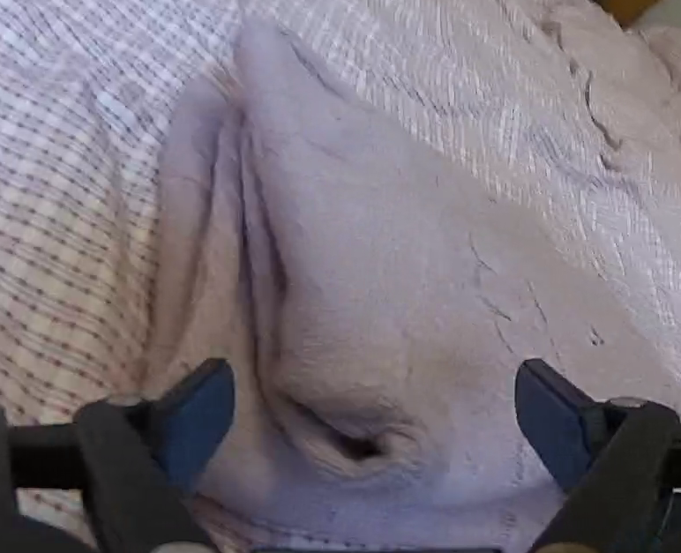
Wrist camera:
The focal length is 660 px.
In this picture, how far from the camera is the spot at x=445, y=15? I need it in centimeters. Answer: about 68.1 cm
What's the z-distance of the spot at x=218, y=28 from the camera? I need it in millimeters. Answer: about 330 mm
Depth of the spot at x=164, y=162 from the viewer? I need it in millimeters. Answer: about 240 mm
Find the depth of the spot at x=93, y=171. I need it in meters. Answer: about 0.214 m
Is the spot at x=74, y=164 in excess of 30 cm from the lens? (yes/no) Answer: no
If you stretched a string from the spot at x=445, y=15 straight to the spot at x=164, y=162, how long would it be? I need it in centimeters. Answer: about 53.6 cm
